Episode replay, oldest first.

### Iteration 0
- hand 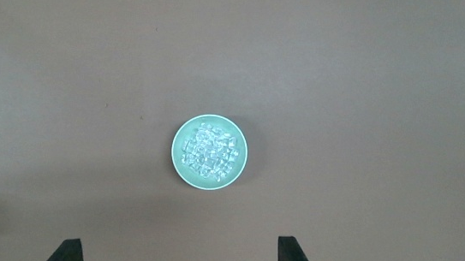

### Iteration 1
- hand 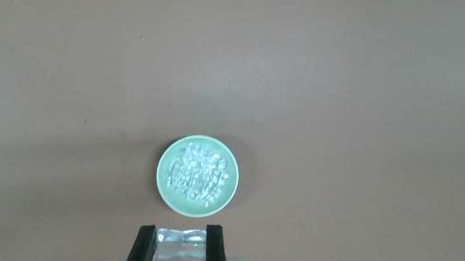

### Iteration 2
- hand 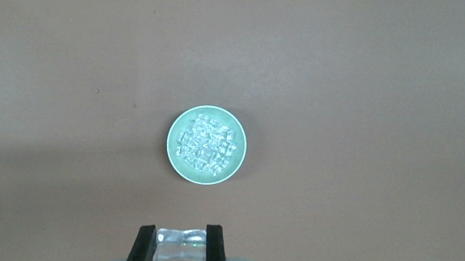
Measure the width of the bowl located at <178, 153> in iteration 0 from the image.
around 5.4 inches

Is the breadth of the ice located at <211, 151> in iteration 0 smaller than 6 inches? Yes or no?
yes

